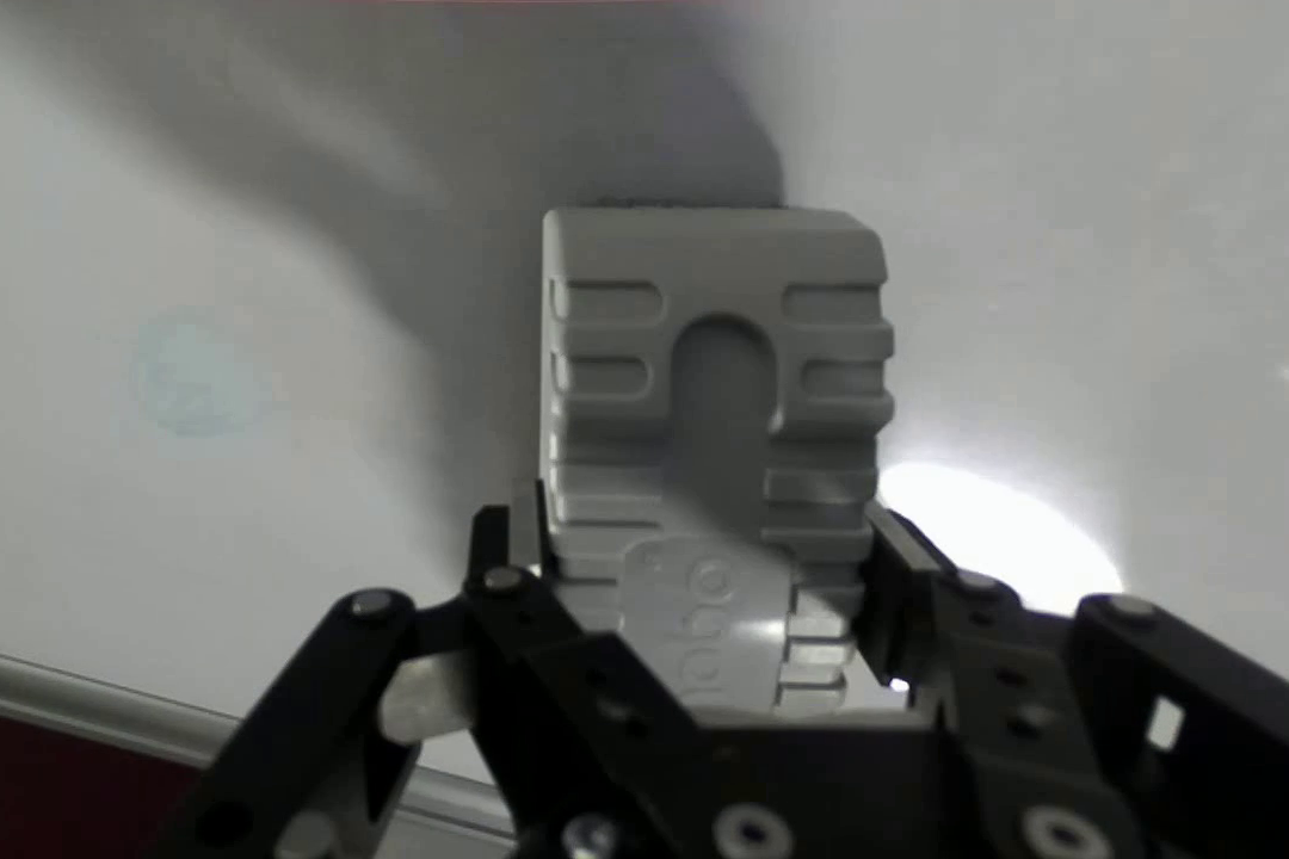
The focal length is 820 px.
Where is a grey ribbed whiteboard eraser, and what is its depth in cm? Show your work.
Pixel: (716, 335)
Edge pixels: (541, 457), (875, 463)
Span in the image = √((875 - 541)² + (463 - 457)²) = 334 px
Actual span ≈ 5.8 cm
Distance = focal length · actual span / span in the image = 820 · 5.8 / 334 = 14.2 cm
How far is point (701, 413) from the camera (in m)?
0.14
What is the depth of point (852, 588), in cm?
14.6
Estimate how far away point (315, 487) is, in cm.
23.8
